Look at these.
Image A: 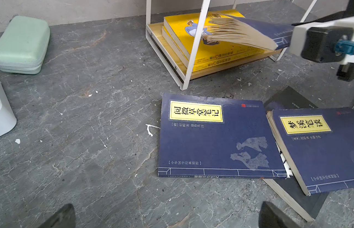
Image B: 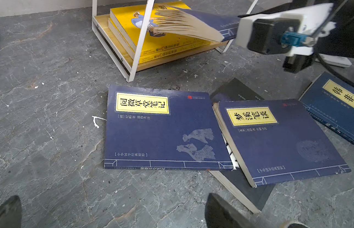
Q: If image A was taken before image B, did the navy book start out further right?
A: yes
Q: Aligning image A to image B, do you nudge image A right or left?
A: left
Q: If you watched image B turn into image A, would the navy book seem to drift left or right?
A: right
